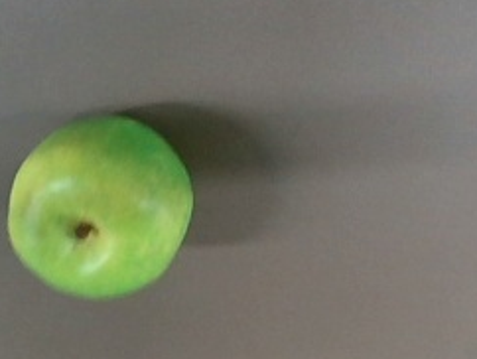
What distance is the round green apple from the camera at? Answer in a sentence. I'd say 32.6 centimetres.
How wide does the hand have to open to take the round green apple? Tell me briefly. 8.2 centimetres or so.
